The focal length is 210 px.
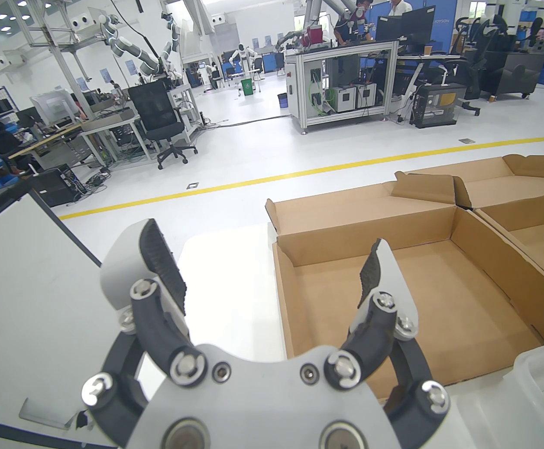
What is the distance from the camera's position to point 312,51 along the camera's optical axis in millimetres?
2425

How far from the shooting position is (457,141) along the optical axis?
2136mm

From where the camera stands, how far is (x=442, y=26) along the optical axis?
212.9cm

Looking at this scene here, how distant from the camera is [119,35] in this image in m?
2.502

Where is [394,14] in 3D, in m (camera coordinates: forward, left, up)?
(2.685, -1.702, 2.921)

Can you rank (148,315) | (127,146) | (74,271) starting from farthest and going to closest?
(127,146)
(74,271)
(148,315)

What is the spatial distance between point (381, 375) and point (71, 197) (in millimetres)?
3670

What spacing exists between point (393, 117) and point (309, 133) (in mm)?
1226

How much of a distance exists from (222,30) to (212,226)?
19.615 feet

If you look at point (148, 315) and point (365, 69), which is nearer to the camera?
point (148, 315)

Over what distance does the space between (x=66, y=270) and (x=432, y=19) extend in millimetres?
3417

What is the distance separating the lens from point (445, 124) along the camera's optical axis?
2.499m

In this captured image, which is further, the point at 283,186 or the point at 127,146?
the point at 127,146

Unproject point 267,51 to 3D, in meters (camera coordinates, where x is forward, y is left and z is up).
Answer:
(5.175, 0.125, 4.417)

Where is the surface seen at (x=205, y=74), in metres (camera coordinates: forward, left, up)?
(5.621, 1.838, 4.184)

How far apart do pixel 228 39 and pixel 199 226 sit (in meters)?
5.912

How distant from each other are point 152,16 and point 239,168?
126.88 inches

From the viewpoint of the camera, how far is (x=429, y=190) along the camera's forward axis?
40.5cm

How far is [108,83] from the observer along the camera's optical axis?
3520 mm

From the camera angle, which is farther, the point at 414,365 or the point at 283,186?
the point at 283,186

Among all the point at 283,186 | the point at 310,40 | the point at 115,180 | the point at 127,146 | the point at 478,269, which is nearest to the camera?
the point at 478,269

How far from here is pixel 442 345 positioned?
0.243 meters

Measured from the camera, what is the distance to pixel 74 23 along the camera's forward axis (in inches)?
111.60
